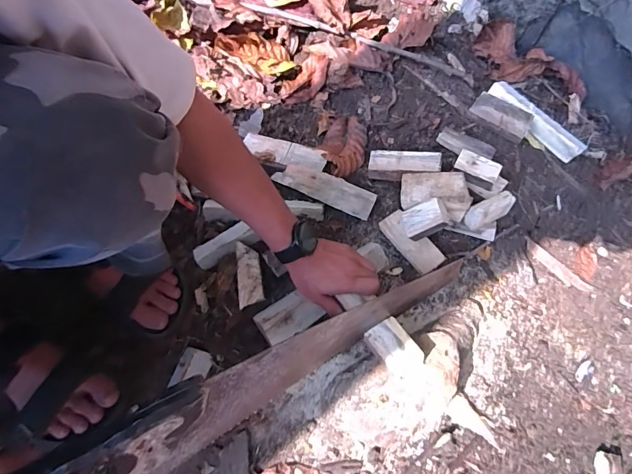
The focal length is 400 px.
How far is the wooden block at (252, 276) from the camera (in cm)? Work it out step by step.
Edge pixels: (237, 242), (243, 309)
Real span ≈ 10.0 cm
Apparent span = √((243 − 237)² + (309 − 242)²) = 67 px
Depth = focal length × real span ÷ apparent span = 400 × 10.0 ÷ 67 = 59.7 cm
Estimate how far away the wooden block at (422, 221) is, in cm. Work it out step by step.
Edge pixels: (403, 228), (445, 209)
Real span ≈ 6.9 cm
Apparent span = √((445 − 403)² + (228 − 209)²) = 46 px
Depth = focal length × real span ÷ apparent span = 400 × 6.9 ÷ 46 = 60.0 cm
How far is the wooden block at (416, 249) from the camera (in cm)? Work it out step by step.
Edge pixels: (387, 216), (436, 268)
Real span ≈ 10.9 cm
Apparent span = √((436 − 387)² + (268 − 216)²) = 71 px
Depth = focal length × real span ÷ apparent span = 400 × 10.9 ÷ 71 = 61.4 cm
